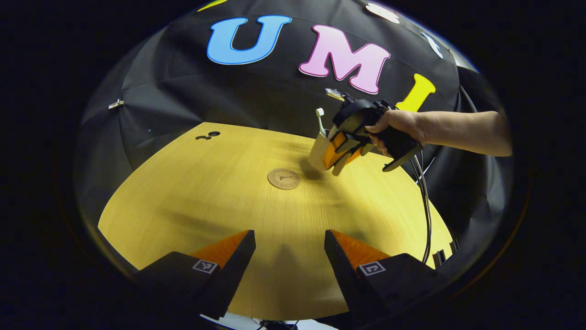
**depth from camera for the surface at <389, 173>
Use millimeters. Answer in JSON.**
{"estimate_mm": 579}

**Looking from the camera, how much further away is the surface at <398, 100> than the surface at <271, 170>? Use millimeters. Answer in JSON.**
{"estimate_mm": 93}

**Compute the depth of the surface at <260, 266> in camera coordinates. Use millimeters. Answer in JSON.**
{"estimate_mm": 174}

**Camera-to-surface at <284, 239> range? Use millimeters. Answer in JSON.**
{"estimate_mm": 231}

**Distance of the surface at <287, 241> from the lens? Use millimeters. Answer in JSON.**
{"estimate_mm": 227}

